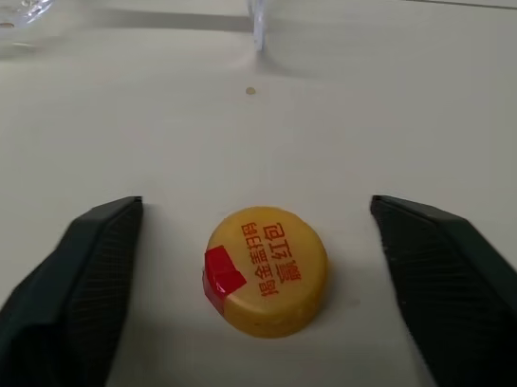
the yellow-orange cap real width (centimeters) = 3
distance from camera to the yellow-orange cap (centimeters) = 9
